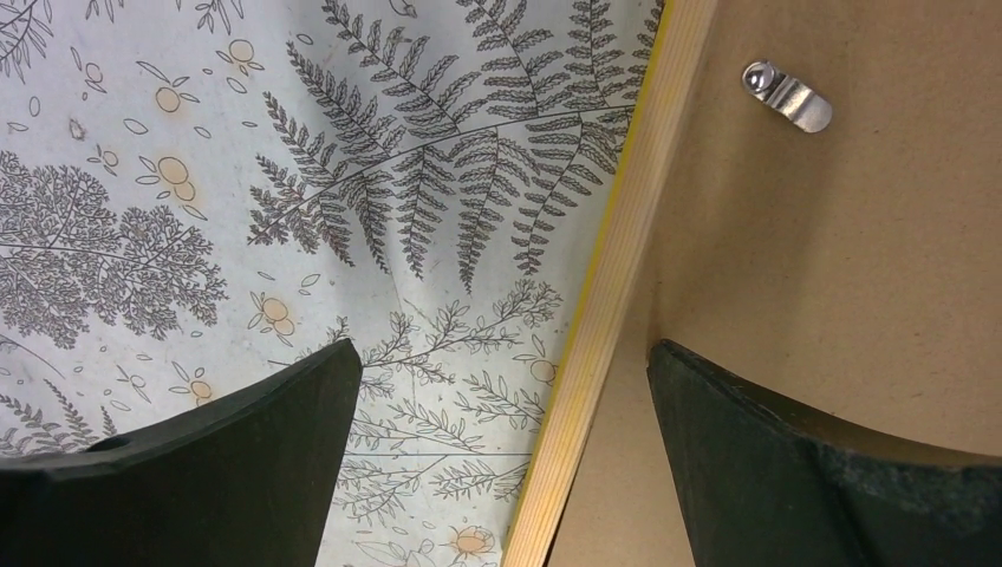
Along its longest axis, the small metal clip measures 1.0 inches.
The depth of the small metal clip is 4.9 inches.
